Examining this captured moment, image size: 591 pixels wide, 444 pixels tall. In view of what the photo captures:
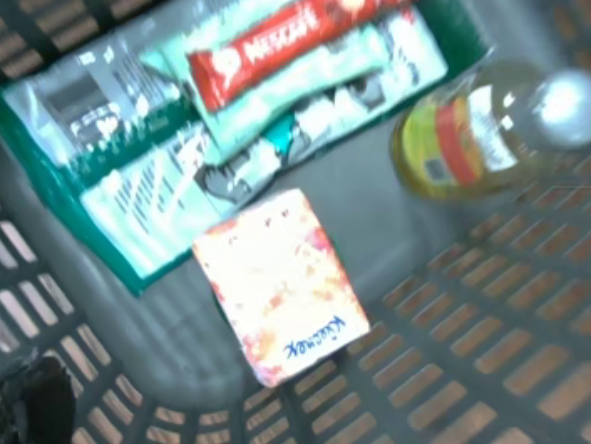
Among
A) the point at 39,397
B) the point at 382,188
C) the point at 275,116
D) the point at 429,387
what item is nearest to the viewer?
the point at 39,397

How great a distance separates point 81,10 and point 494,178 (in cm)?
22.7

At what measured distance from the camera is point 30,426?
8.3 centimetres

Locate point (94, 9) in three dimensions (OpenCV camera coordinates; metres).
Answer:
(-0.107, -0.114, 0.293)

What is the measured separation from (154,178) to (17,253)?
0.265ft

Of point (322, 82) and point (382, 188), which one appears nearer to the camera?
point (322, 82)

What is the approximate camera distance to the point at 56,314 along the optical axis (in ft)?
0.970

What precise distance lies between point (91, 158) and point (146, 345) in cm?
11.5

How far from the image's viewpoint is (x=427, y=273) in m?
0.327

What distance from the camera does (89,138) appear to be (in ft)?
1.036

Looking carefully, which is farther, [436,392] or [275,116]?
[275,116]

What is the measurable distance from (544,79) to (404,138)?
0.134m

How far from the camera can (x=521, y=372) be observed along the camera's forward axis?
20.2cm

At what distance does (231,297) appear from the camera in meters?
0.234

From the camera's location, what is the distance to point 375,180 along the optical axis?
35.3 centimetres

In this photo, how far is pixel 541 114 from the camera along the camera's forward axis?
19.7 cm

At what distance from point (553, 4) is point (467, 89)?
15.6 centimetres

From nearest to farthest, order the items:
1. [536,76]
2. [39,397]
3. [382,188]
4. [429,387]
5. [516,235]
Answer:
[39,397] → [536,76] → [429,387] → [516,235] → [382,188]

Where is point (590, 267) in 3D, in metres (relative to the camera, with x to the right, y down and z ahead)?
(0.130, 0.020, 0.230)

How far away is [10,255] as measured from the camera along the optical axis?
0.289m

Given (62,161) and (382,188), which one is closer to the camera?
(62,161)

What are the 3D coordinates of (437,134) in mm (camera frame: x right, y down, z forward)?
(75, -46, 278)

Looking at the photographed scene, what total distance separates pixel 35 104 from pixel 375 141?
0.200 m
